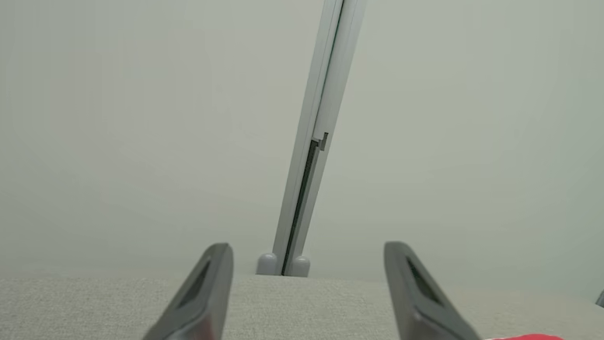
### Find the depth of point x=47, y=35. Report lengths in mm.
582 millimetres.

### distance from camera to point x=36, y=104? Report lengths in mm.
601 millimetres.

### Give an estimate of the distance between point x=36, y=104 and point x=398, y=19. Report lengths in mm.
600 millimetres.

### From where this photo was taken, how far away is point x=417, y=16? Report lengths in mm.
705 millimetres.

### camera to point x=318, y=264 longer than camera to point x=161, y=201? Return a boolean.
True

### Give me the range from the camera to point x=166, y=141. Report lengths in mm.
662 millimetres.

### If you stretched a string from point x=161, y=201 straight to point x=417, y=16, how long would it be? Report lengths in mm.
558 millimetres.

### Tell me the distance from the viewpoint to point x=398, y=19. Report lengths in mm.
699 millimetres.

